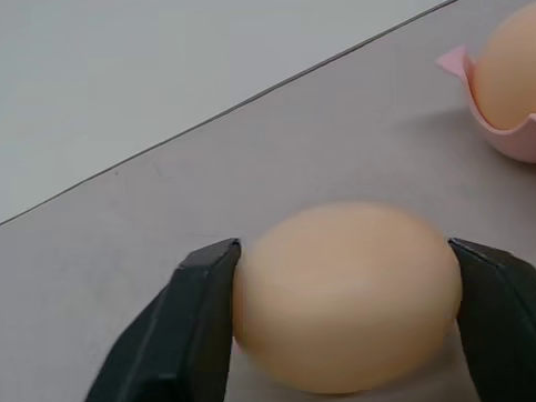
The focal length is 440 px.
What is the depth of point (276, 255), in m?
0.089
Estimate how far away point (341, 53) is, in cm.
18.5
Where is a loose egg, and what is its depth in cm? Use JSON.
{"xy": [345, 294], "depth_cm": 8.0}
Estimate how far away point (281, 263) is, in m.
0.087
